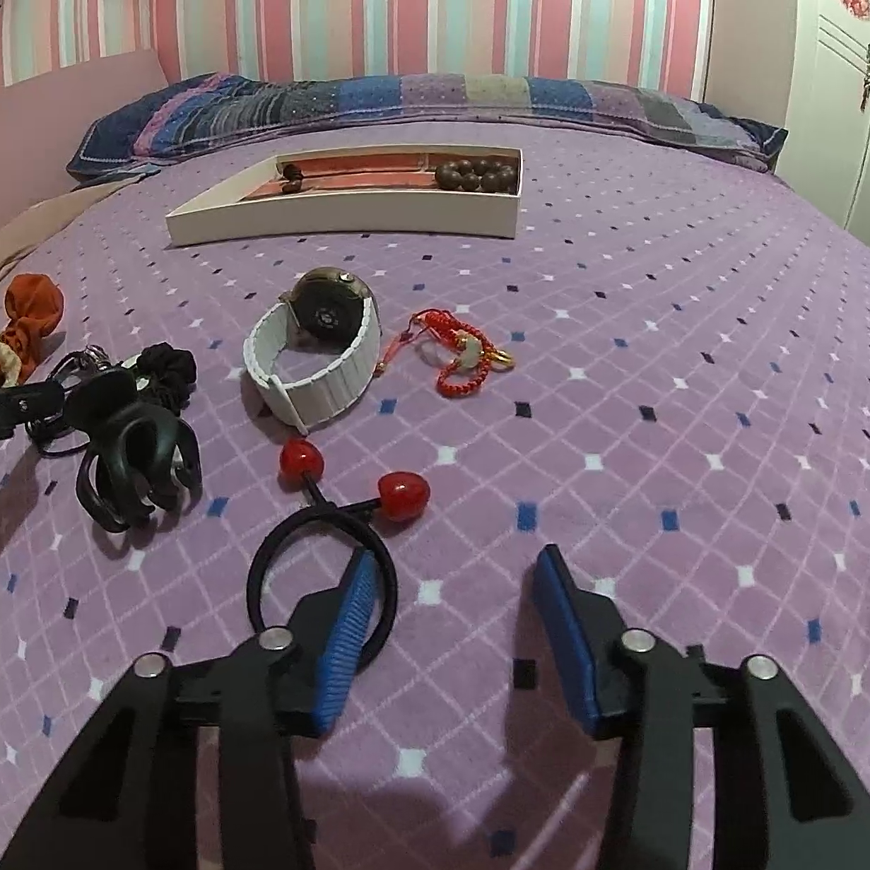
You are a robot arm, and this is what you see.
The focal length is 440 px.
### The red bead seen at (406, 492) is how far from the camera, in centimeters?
About 13.1 cm.

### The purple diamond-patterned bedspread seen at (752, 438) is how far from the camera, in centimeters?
About 16.3 cm.

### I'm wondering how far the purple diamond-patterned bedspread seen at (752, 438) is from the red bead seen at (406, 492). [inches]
Estimated: 6.1 in.

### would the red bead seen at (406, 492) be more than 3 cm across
No

